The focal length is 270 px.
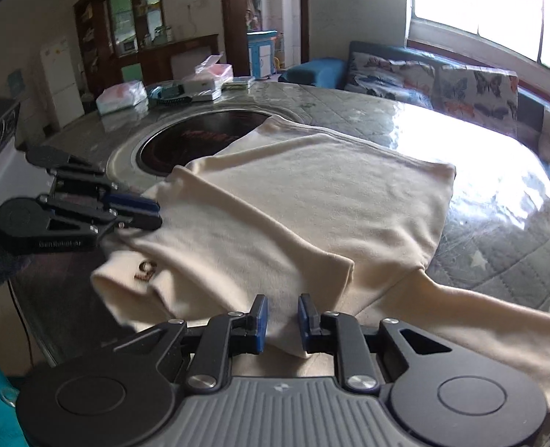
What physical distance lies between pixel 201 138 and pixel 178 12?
2.807 metres

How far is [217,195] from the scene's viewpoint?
0.820ft

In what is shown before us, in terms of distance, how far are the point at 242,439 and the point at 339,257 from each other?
0.147 metres

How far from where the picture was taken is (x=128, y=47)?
3.305 metres

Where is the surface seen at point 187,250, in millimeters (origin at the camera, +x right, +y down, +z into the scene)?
(-69, 21, 206)

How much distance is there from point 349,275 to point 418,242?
0.275 ft

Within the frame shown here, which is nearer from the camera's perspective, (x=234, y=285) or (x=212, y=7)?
(x=234, y=285)

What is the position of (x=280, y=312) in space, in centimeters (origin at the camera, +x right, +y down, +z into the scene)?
(0.3, 4.9, 14.5)

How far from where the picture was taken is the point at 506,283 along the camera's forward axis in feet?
0.564

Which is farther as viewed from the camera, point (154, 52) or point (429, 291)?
point (154, 52)

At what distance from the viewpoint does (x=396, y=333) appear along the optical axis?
76 millimetres

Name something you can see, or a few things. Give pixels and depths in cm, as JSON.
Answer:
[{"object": "table", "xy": [501, 218], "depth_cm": 23.4}]

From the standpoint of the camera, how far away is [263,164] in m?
0.309

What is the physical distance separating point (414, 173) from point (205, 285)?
260 millimetres

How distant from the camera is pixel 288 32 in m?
3.535

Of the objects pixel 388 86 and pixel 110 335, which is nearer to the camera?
pixel 110 335

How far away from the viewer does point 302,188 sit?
27.0 cm

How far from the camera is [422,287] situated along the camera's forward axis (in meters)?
0.155
